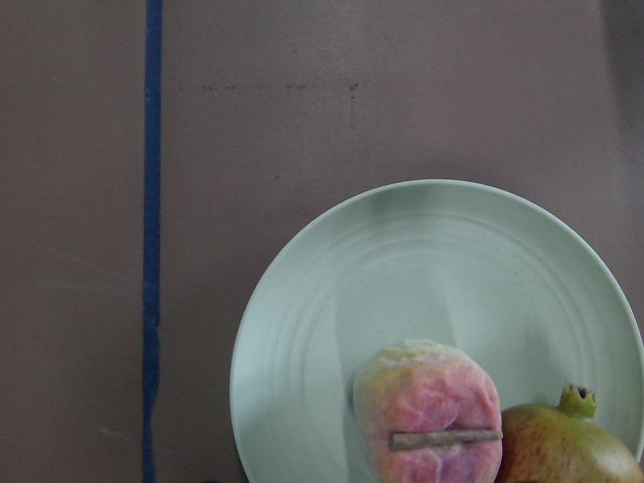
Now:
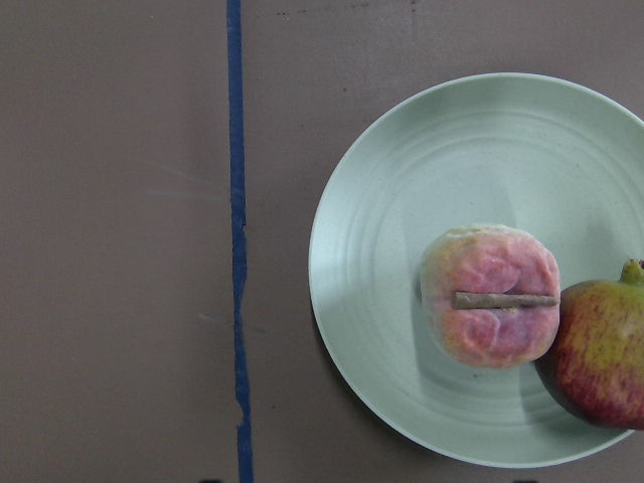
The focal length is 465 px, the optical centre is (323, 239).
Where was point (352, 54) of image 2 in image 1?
[287, 139]
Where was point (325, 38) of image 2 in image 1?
[258, 119]
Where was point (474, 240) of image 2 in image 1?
[410, 372]
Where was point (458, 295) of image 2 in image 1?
[396, 437]
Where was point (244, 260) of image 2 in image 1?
[156, 365]
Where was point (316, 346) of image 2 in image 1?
[237, 466]
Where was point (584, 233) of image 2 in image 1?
[521, 343]
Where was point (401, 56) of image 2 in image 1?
[339, 145]
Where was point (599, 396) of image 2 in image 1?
out of view
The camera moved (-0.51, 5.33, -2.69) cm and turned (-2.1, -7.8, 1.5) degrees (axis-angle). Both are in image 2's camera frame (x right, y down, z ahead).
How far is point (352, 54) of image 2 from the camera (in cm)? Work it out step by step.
Same point in image 1: (287, 139)
Lens distortion: small
Corrected for the turn = (287, 139) rotated by (2.1, 7.8, -1.5) degrees = (348, 121)
Disparity in y = 121 - 54 = 67 px
Pixels from centre = 121 - 239 = -118 px
Depth = (focal length * move down - pixels from centre * move ahead) / disparity = (465 * 5.33 - (-118) * (-2.69)) / 67 = (2478.45 - 317.42) / 67 = 2161.03 / 67 = 32.3 cm
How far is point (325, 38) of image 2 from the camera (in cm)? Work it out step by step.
Same point in image 1: (258, 119)
Lens distortion: small
Corrected for the turn = (258, 119) rotated by (2.1, 7.8, -1.5) degrees = (318, 103)
Disparity in y = 103 - 38 = 65 px
Pixels from centre = 103 - 239 = -136 px
Depth = (focal length * move down - pixels from centre * move ahead) / disparity = (465 * 5.33 - (-136) * (-2.69)) / 65 = (2478.45 - 365.84) / 65 = 2112.61 / 65 = 32.5 cm
